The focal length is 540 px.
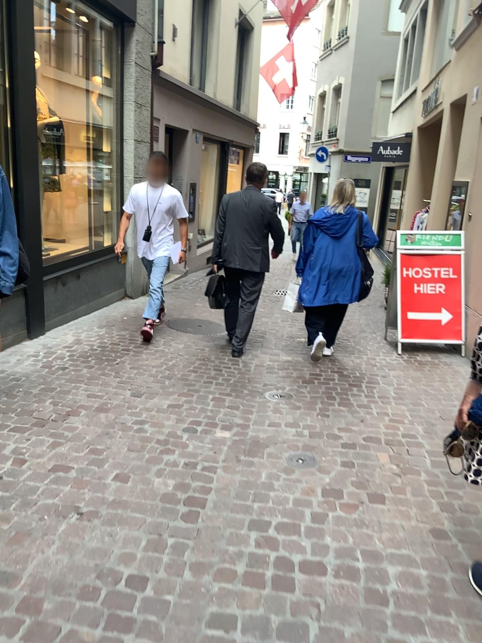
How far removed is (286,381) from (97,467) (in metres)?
1.85

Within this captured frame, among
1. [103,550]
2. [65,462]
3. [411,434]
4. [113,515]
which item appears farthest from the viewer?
[411,434]

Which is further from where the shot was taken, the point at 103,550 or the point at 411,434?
the point at 411,434

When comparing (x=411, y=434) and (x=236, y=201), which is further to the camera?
(x=236, y=201)

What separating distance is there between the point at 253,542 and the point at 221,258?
290 cm

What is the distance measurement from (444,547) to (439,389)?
2.02m

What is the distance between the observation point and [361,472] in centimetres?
278

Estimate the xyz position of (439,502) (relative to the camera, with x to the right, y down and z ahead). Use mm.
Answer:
(947, 892, 2545)

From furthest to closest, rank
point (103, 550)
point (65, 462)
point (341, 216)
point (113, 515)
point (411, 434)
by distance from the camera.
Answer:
point (341, 216), point (411, 434), point (65, 462), point (113, 515), point (103, 550)

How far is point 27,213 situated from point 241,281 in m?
1.97

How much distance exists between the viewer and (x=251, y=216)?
14.8 feet

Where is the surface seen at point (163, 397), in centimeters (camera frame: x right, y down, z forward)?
(-52, 56, 364)

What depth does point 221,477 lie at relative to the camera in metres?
2.65

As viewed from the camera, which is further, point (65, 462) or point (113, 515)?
point (65, 462)

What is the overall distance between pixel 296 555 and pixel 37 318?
3194 mm

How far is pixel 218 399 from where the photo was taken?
3.69 metres

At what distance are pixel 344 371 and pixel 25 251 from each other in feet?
8.67

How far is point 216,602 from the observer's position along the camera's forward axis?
182 cm

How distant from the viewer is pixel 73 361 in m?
4.13

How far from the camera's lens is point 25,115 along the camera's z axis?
3.91 metres

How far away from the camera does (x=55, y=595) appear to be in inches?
70.5

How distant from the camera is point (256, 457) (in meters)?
2.89

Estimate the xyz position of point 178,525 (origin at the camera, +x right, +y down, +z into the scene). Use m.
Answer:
(-0.26, 0.88, 2.24)
